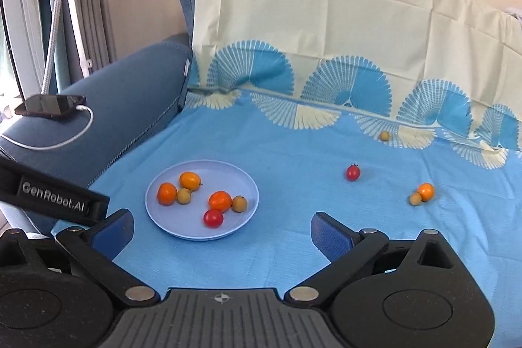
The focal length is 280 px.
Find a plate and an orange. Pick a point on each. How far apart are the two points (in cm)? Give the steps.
Plate: pixel (181, 221), depth ≈ 42.9 cm
Orange: pixel (220, 201), depth ≈ 43.5 cm
Gap in the image plane ≈ 7.0 cm
Depth gap = 43.5 − 42.9 = 0.6 cm
Total distance = √(gap in the image plane² + depth gap²) = √(7.0² + 0.6²) = 7.0 cm
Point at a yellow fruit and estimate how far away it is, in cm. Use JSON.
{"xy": [239, 203], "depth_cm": 44.1}
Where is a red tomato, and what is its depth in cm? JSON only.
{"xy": [214, 217], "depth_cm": 41.4}
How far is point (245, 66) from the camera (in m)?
0.748
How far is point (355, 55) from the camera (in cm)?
65.8
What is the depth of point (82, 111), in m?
0.447
